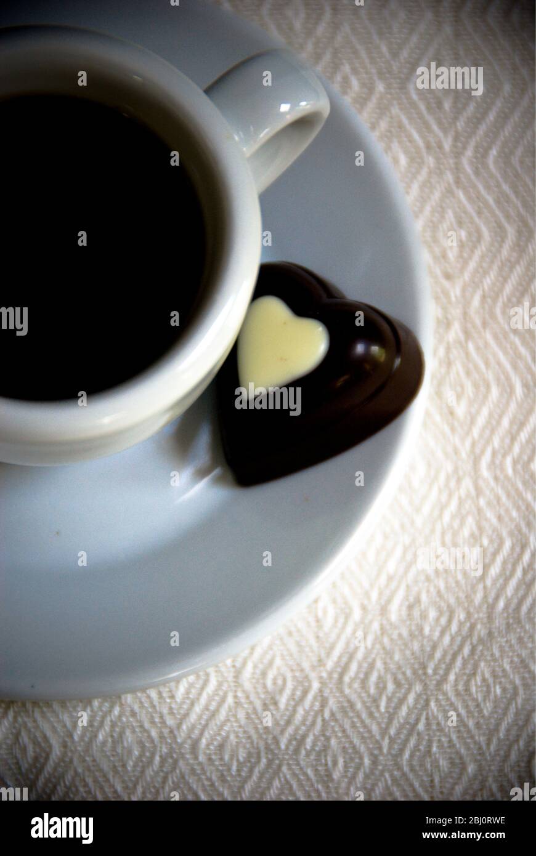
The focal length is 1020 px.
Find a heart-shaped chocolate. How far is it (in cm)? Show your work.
Pixel: (320, 392)
Edge pixels: (230, 464), (377, 310)
Apparent size = √((377 - 230)² + (464 - 310)²) = 213 px
Real size ≈ 3.8 cm
Depth = focal length · real size / apparent size = 1020 · 3.8 / 213 = 18.2 cm
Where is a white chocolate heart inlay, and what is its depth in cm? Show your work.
Pixel: (278, 344)
Edge pixels: (238, 362), (323, 324)
Apparent size = √((323 - 238)² + (362 - 324)²) = 93 px
Real size ≈ 1.6 cm
Depth = focal length · real size / apparent size = 1020 · 1.6 / 93 = 17.5 cm
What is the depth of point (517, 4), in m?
0.238
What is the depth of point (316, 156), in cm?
19.3
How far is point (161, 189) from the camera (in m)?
0.163
